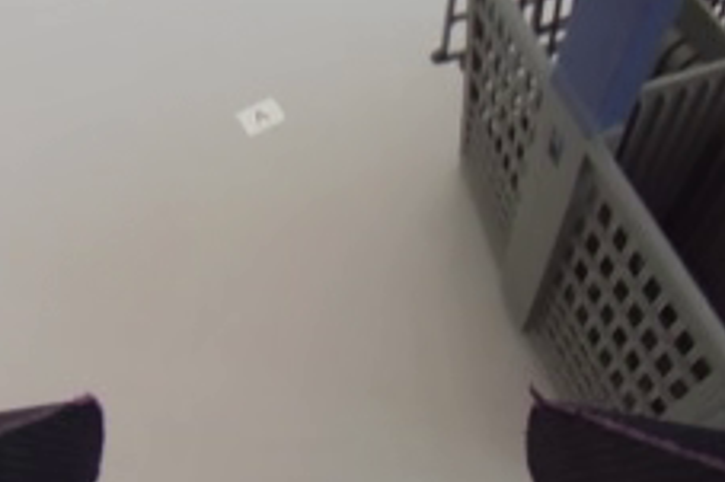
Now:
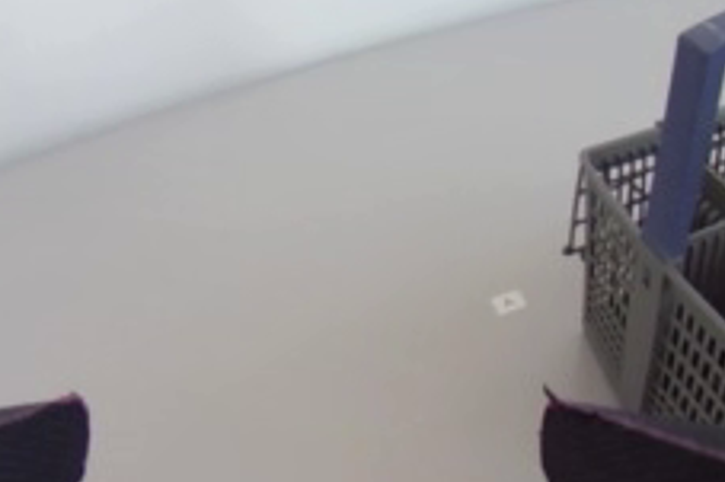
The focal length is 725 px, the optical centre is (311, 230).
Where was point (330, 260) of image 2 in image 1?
[33, 83]
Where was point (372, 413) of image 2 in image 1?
[88, 302]
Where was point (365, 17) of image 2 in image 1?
out of view
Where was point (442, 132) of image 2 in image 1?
out of view
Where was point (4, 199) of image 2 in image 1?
out of view
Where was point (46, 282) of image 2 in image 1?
out of view
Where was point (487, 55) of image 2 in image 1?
out of view
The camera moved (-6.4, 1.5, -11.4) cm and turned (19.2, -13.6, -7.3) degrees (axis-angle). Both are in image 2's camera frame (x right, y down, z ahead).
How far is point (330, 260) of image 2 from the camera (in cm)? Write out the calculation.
In image 1: (33, 83)
Lens distortion: too large to triangulate
Depth ≈ 48.5 cm
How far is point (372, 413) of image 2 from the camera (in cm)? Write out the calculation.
In image 1: (88, 302)
Lens distortion: too large to triangulate
Depth ≈ 38.1 cm
